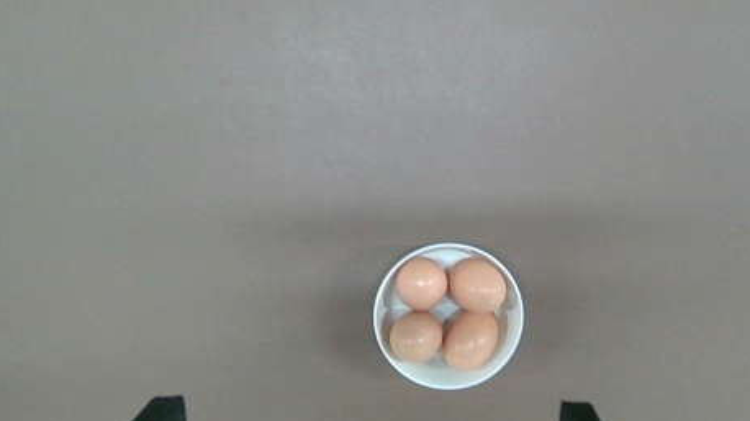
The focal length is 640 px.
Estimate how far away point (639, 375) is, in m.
0.559
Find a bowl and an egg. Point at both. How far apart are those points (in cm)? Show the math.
Bowl: pixel (433, 374), depth ≈ 51.6 cm
Egg: pixel (472, 336), depth ≈ 50.3 cm
Offset across the image ≈ 4.6 cm
Depth offset = 51.6 - 50.3 = 1.3 cm
Straight-line distance = √(offset across the image² + depth offset²) = √(4.6² + 1.3²) = 4.8 cm
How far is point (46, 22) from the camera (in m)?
0.523
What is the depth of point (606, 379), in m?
0.559
